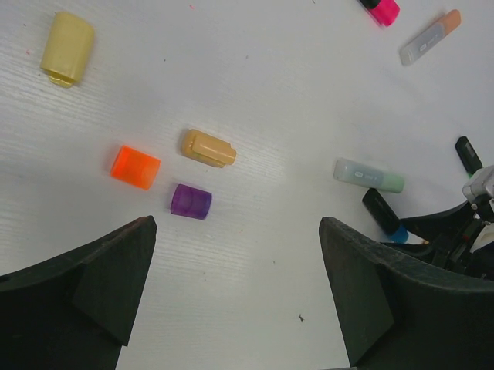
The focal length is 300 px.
**Distance from the end of the fingers to the stubby pale yellow plastic cap located at <69, 44>, please.**
162 millimeters

**What about the pink cap located at <384, 13>, within 600 millimeters of the jaw tips?**
yes

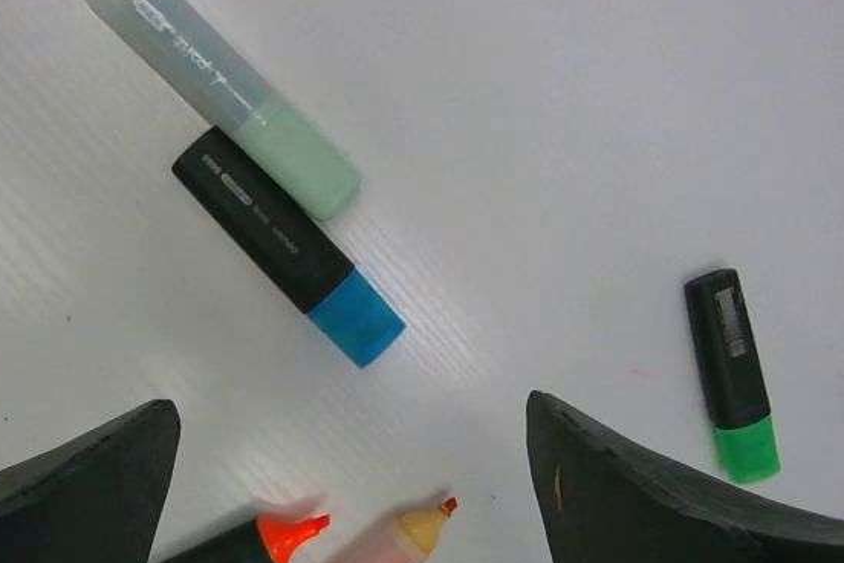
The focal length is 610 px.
**Distance from the end of the fingers to the green cap located at <746, 449>, please.**
231 millimeters

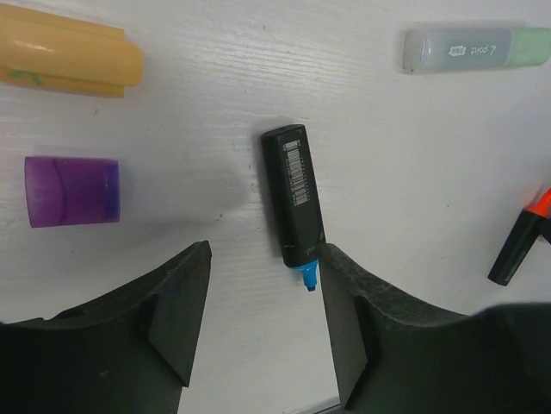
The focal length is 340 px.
**Distance from the end of the fingers to the green cap located at <530, 51>, please.**
212 millimeters

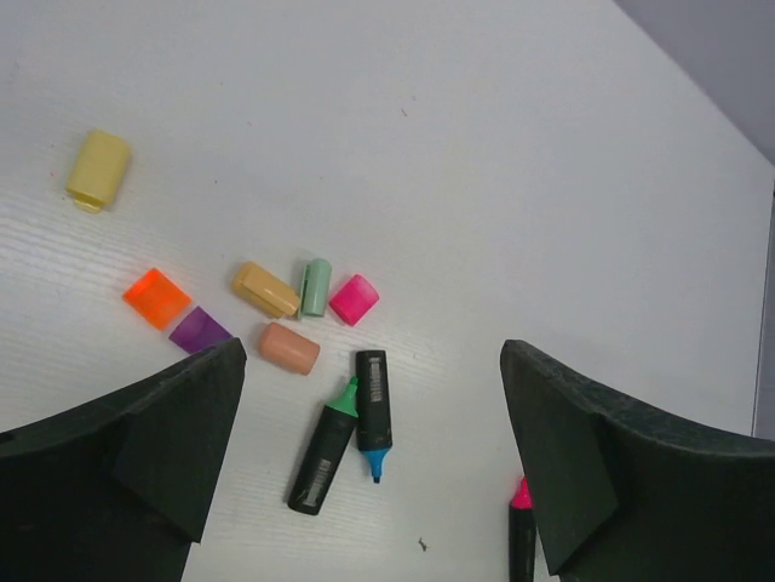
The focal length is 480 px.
**Distance from the end of the fingers to the stubby pale yellow plastic cap located at <101, 166>, please.**
221 millimeters

